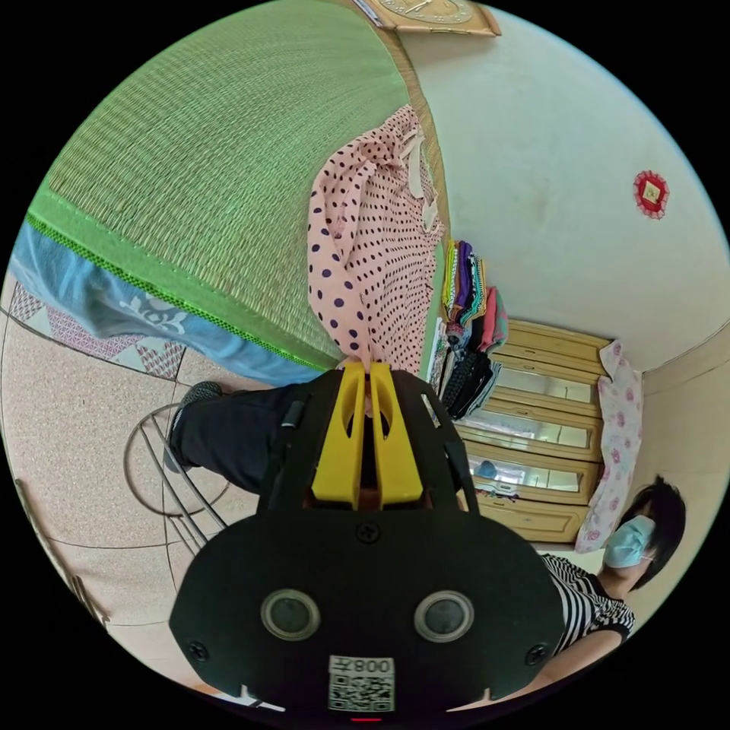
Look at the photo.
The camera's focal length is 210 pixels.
Ranking the spot at pixel <227, 233> and the spot at pixel <322, 469> by depth, the farther comes out as the spot at pixel <227, 233>.
Depth-wise, of the spot at pixel <297, 204> and the spot at pixel <522, 389>, the nearer is the spot at pixel <297, 204>.
Going straight from the spot at pixel <469, 242> to the spot at pixel <227, 233> covers 148.8 cm.
The image puts the spot at pixel <469, 242> at a depth of 115.8 cm.
The 3D distance between the spot at pixel <553, 340> and the spot at pixel <322, 469> comes to 235.0 cm.
The spot at pixel <553, 340> lies at roughly 157.0 cm from the camera.
